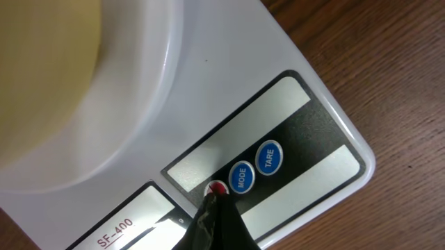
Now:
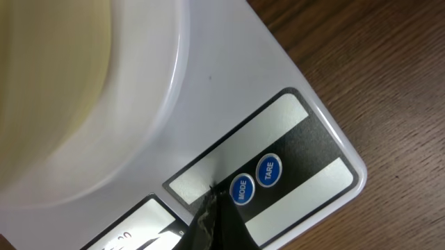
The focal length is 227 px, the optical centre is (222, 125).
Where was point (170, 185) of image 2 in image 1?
[168, 172]
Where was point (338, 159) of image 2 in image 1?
[344, 146]
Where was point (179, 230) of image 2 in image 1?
[179, 218]
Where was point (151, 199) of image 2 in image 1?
[150, 186]
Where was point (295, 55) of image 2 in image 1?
[299, 38]
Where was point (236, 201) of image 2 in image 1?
[235, 189]
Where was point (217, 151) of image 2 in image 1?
[215, 137]
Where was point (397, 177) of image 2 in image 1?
[410, 167]
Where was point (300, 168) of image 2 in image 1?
[302, 156]
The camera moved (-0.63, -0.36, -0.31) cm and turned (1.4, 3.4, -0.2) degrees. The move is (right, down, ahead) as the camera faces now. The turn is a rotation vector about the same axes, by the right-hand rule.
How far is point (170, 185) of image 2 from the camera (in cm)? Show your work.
In image 1: (168, 172)
Lens distortion: small
With the camera's turn undone = (168, 172) rotated by (-1.4, -3.4, 0.2) degrees = (153, 178)
Parallax in x = 153 - 170 = -17 px
Pixels from centre = 153 - 222 = -69 px
Depth = (focal length * move right - pixels from centre * move ahead) / parallax = (227 * (-0.63) - (-69) * (-0.31)) / (-17) = (-143.01 - 21.39) / (-17) = -164.4 / (-17) = 9.7 cm
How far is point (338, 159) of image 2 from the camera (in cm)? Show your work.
In image 1: (344, 146)
Lens distortion: small
With the camera's turn undone = (344, 146) rotated by (-1.4, -3.4, 0.2) degrees = (327, 151)
Parallax in x = 327 - 338 = -11 px
Pixels from centre = 327 - 222 = 105 px
Depth = (focal length * move right - pixels from centre * move ahead) / parallax = (227 * (-0.63) - 105 * (-0.31)) / (-11) = (-143.01 - (-32.55)) / (-11) = -110.46 / (-11) = 10.0 cm
